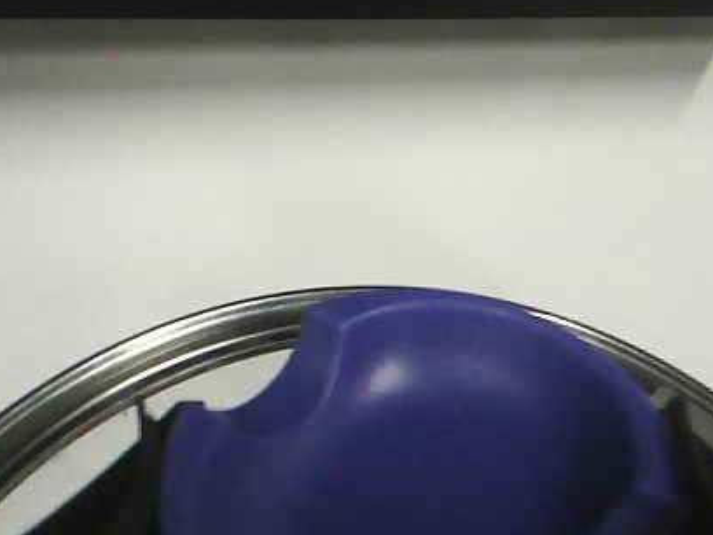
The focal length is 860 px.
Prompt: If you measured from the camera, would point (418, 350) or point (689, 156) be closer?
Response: point (418, 350)

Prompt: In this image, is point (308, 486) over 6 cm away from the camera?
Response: yep

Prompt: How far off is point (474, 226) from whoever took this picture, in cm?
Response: 45.2

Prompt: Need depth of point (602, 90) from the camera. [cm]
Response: 44.0

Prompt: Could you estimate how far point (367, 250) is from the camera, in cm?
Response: 43.9

